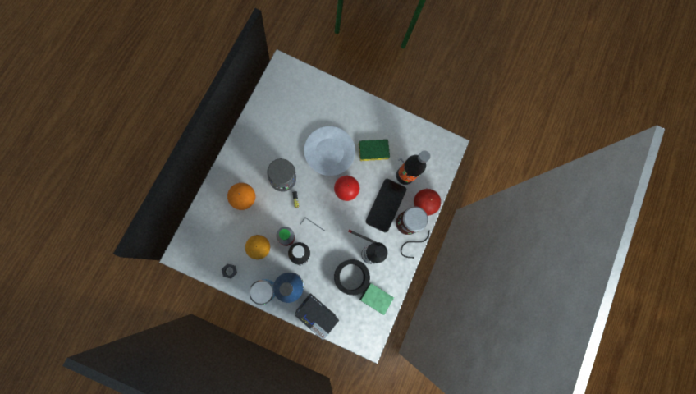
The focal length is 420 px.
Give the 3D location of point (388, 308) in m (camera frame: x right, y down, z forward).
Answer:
(0.123, 0.336, 1.265)

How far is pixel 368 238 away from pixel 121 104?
1.608 meters

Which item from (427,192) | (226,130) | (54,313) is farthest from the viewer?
(54,313)

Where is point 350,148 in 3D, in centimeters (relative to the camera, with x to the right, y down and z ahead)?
(0.9, -15.5, 132.8)

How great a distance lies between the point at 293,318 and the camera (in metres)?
1.234

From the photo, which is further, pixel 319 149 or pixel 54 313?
pixel 54 313

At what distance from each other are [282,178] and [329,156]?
7.66 inches

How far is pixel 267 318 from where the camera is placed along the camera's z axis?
202.6cm

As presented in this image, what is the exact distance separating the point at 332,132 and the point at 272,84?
0.254 m

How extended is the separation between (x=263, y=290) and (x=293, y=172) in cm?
33.8

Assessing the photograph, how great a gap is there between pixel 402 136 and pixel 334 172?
10.21 inches

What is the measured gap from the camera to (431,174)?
4.443 ft

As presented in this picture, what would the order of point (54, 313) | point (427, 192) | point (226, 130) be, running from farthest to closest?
point (54, 313), point (226, 130), point (427, 192)

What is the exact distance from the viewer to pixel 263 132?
132.5 centimetres

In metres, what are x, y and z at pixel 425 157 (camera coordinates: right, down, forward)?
(0.207, -0.106, 1.118)

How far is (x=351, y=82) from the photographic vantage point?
2.287 m

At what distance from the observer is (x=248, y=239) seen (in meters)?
1.222

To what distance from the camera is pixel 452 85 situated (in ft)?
7.682

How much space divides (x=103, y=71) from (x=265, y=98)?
52.54 inches

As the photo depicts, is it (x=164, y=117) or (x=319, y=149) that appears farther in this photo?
(x=164, y=117)

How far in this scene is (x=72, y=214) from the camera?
79.71 inches

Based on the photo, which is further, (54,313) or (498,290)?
(54,313)

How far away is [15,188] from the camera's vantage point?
202.1 centimetres
